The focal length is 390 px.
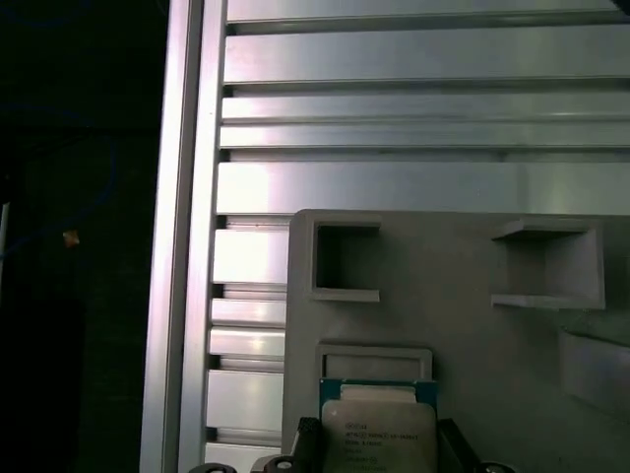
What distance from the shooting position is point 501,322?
0.657 feet

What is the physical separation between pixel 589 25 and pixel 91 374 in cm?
121.7

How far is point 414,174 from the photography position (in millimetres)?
216

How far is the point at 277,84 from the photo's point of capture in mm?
230

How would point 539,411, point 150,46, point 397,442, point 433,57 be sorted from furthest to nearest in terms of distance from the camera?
point 150,46, point 433,57, point 539,411, point 397,442

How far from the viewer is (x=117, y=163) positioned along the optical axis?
43.43 inches

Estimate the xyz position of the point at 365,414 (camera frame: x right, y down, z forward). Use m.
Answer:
(0.016, 0.055, 0.124)

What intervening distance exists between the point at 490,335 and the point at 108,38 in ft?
4.52

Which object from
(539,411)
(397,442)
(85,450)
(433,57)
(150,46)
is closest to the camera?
(397,442)

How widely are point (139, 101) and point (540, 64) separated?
3.795 ft

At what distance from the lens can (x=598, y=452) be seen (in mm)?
191

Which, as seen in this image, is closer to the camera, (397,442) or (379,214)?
(397,442)

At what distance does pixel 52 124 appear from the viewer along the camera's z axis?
3.747 feet

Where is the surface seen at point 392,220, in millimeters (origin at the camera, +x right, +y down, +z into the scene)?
(41, -11, 210)

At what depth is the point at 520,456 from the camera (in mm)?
194

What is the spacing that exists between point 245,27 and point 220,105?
0.05 meters

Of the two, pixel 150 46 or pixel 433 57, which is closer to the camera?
pixel 433 57

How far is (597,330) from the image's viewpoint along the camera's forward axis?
0.20m

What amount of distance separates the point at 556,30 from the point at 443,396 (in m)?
0.21

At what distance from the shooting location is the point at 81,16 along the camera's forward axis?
1199 millimetres

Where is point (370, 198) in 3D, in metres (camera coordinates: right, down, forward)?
(0.031, -0.024, 0.217)

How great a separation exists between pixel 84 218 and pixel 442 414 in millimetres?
1153
